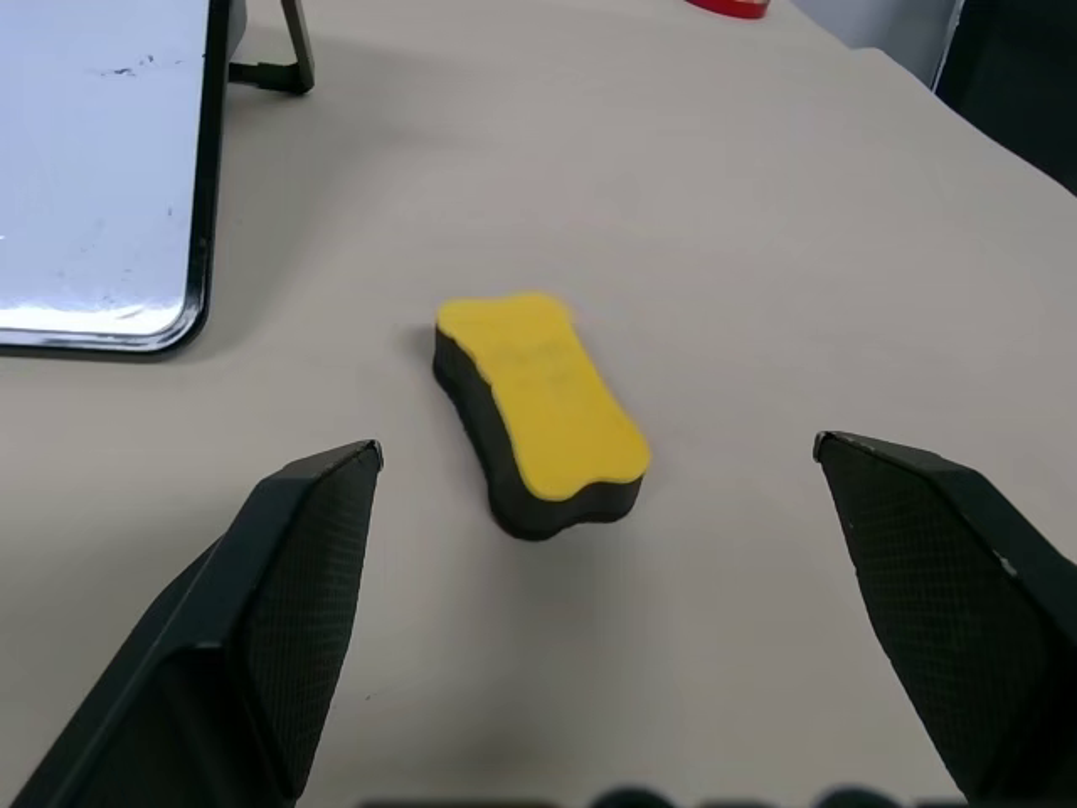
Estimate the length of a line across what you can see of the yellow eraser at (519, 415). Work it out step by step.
True size ≈ 3.5 cm
Endpoints: (470, 436), (601, 381)
Size in pixels = √((601 - 470)² + (436 - 381)²) = 142 px
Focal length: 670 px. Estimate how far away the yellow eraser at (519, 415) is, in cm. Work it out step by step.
Distance = focal length · true size / size in pixels = 670 · 3.5 / 142 = 16.5 cm
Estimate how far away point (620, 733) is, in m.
0.121
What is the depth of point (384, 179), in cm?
23.6
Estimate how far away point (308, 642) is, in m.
0.071
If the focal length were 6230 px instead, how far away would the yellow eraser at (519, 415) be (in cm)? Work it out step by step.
Distance = focal length · true size / size in pixels = 6230 · 3.5 / 142 = 153.6 cm
